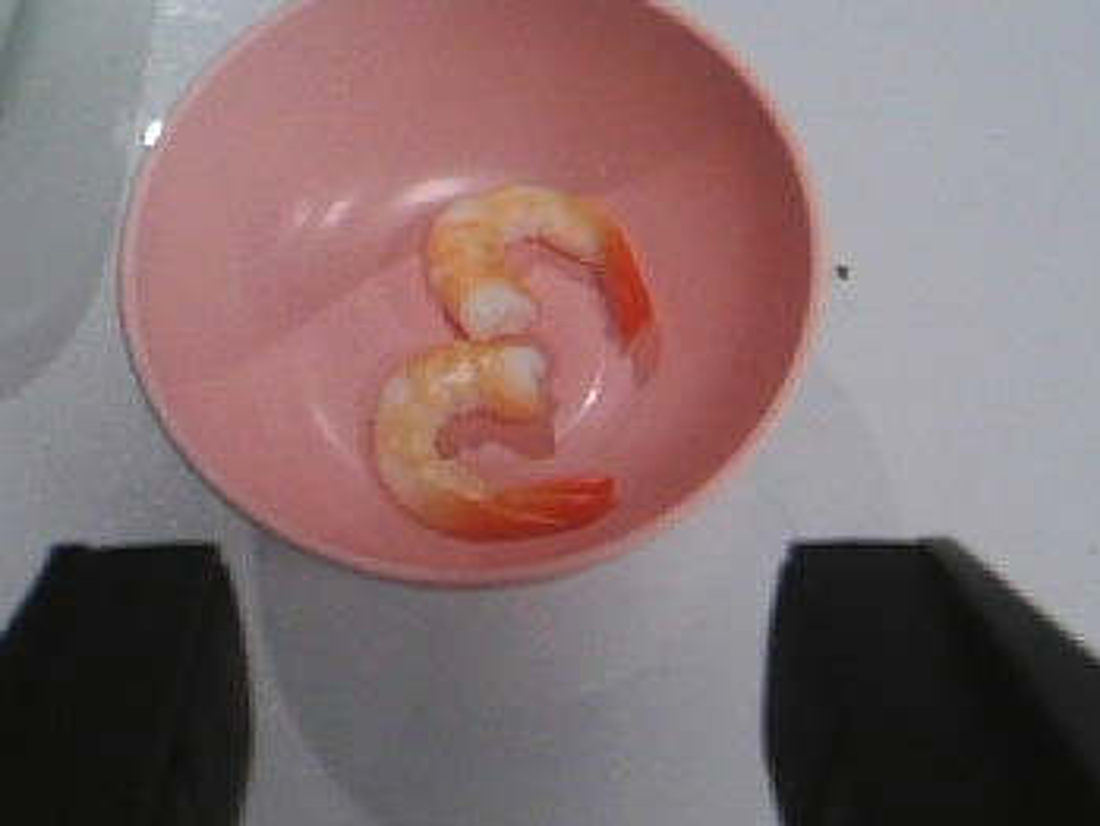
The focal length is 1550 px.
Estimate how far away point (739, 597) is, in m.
0.323
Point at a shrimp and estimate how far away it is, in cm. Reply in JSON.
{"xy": [461, 379], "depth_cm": 33.0}
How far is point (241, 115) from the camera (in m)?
0.322
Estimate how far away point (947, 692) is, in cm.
9.2
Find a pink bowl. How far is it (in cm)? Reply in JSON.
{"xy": [411, 86], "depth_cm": 34.0}
